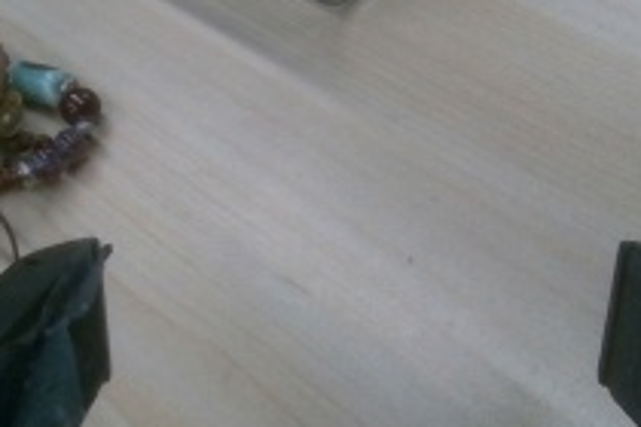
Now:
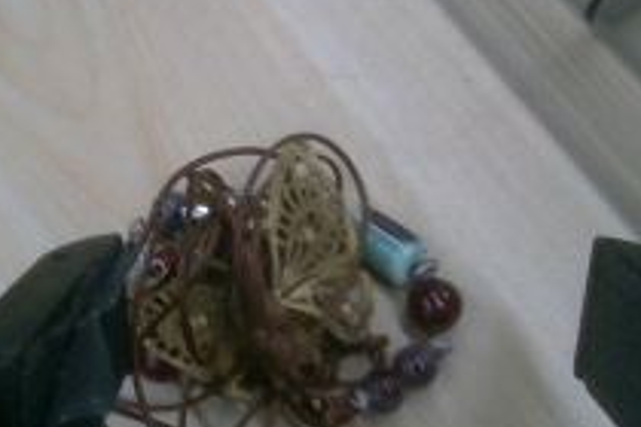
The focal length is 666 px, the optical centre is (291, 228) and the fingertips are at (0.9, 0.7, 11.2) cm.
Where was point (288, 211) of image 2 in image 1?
out of view
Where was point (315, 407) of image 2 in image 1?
out of view
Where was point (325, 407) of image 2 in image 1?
out of view
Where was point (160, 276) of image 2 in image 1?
out of view
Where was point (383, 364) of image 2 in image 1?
[41, 147]
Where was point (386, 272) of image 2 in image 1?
[41, 99]
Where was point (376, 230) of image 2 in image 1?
[25, 70]
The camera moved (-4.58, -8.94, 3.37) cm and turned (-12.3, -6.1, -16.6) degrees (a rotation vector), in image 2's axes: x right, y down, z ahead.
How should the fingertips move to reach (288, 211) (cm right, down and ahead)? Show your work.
In image 1: out of view, so can't triangulate
Depth by eye ≈ 12.4 cm
Right of the camera = (x - centre x) * depth / focal length = (288 - 291) * 12.4 / 666 = -0.1 cm
Down from the camera = (y - centre y) * depth / focal length = (211 - 228) * 12.4 / 666 = -0.3 cm
From the fingertips = (right, down, depth) - fingertips = (-0.1, -0.3, 12.4) - (0.9, 0.7, 11.2) = (-1.0, -1.0, 1.2) cm
Between the fingers? maybe
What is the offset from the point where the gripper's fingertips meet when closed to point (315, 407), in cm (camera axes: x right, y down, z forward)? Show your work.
In image 1: out of view, so can't triangulate
Depth by eye ≈ 11.8 cm
Right of the camera = (x - centre x) * depth / focal length = (315 - 291) * 11.8 / 666 = 0.4 cm
Down from the camera = (y - centre y) * depth / focal length = (407 - 228) * 11.8 / 666 = 3.2 cm
From the fingertips = (right, down, depth) - fingertips = (0.4, 3.2, 11.8) - (0.9, 0.7, 11.2) = (-0.5, 2.5, 0.6) cm
Between the fingers? no
